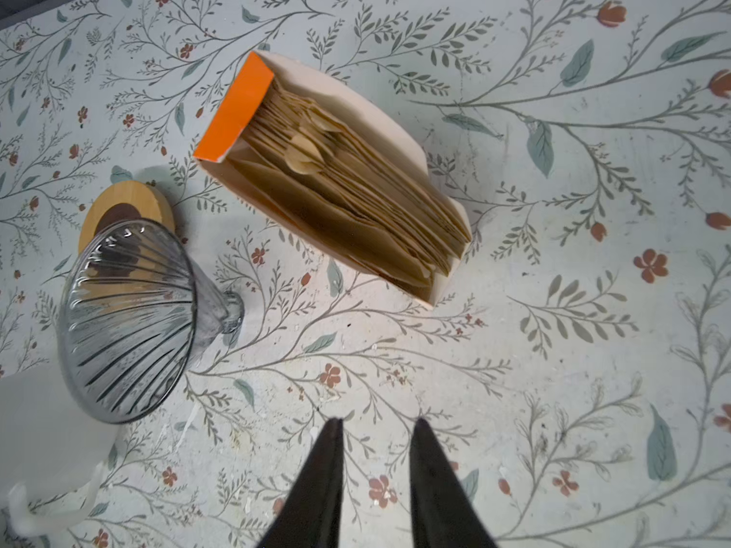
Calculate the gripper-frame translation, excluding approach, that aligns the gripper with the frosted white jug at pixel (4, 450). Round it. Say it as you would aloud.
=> ten inches to the left and five inches down
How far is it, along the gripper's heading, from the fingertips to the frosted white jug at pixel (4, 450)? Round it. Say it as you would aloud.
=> three inches
